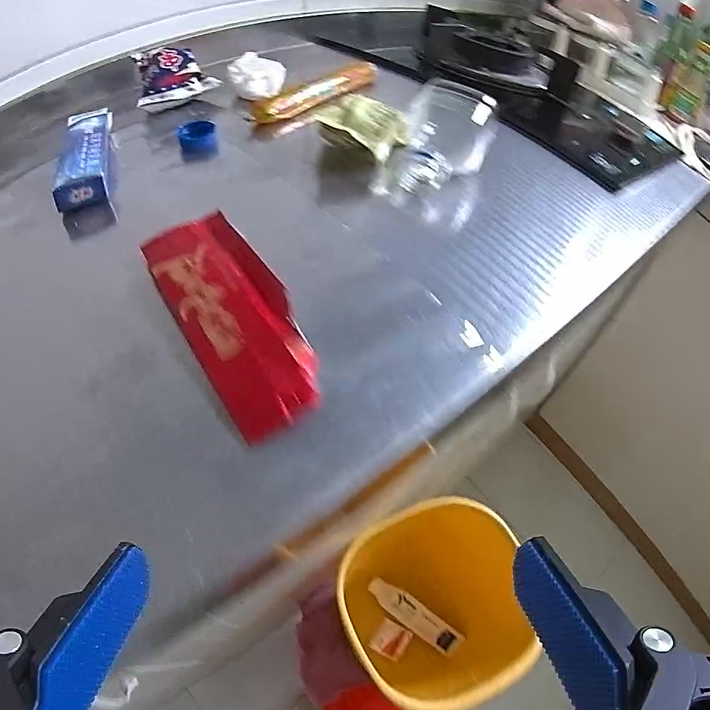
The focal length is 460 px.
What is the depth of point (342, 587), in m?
0.440
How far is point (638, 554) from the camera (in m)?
0.934
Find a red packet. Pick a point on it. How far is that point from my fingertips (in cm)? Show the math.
Where the fingertips would meet: at (330, 534), depth ≈ 13.1 cm
Red packet: at (231, 330), depth ≈ 20.7 cm
Forward = object depth - fingertip depth = 20.7 - 13.1 = 7.6 cm
Right of the fingertips ≈ -4.7 cm
Down from the fingertips ≈ -7.5 cm
Straight-line distance = √(forward² + right² + down²) = √(7.6² + (-4.7)² + (-7.5)²) = 11.7 cm
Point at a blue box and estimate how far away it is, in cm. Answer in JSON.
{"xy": [84, 165], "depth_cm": 25.8}
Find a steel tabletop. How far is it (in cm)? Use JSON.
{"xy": [1, 388], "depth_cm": 19.9}
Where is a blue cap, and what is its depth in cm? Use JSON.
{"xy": [197, 137], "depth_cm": 31.6}
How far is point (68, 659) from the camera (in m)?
0.066
